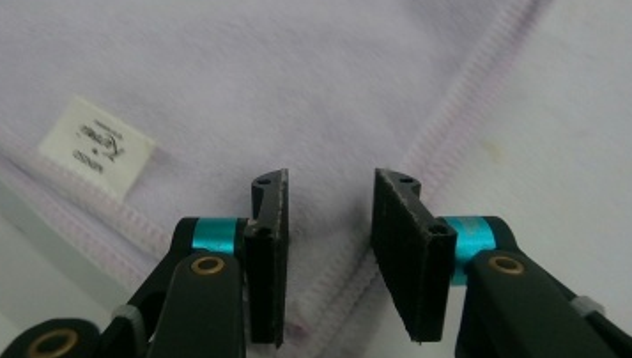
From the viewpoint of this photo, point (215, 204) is 12 cm away.
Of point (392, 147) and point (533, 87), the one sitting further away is point (533, 87).
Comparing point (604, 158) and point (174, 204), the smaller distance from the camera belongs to point (174, 204).
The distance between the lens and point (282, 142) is 14 cm.
